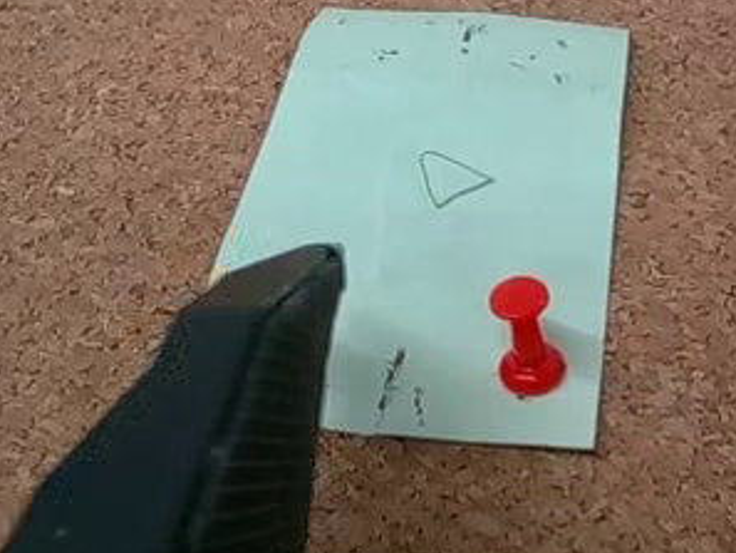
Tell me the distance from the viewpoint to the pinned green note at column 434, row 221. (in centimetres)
13 cm
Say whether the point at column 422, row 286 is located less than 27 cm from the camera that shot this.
yes
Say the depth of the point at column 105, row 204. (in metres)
0.14 m
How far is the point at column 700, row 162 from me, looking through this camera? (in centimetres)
13 cm
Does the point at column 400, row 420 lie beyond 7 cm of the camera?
yes
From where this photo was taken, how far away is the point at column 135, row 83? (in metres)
0.15 m
